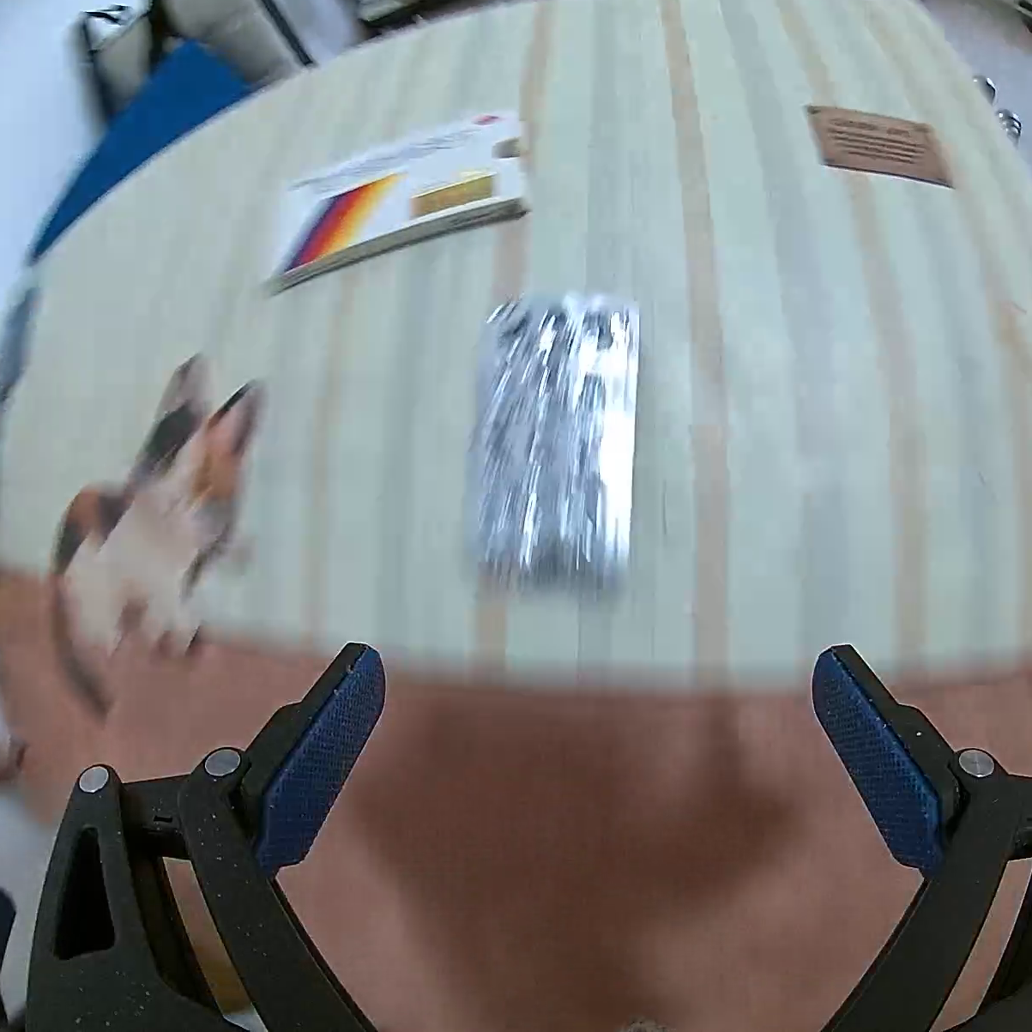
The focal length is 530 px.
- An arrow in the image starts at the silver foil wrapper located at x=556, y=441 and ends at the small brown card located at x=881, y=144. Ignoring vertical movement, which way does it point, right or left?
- Right
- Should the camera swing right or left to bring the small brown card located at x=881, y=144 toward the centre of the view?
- Right
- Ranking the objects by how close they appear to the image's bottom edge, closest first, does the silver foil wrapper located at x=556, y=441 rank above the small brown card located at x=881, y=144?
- Yes
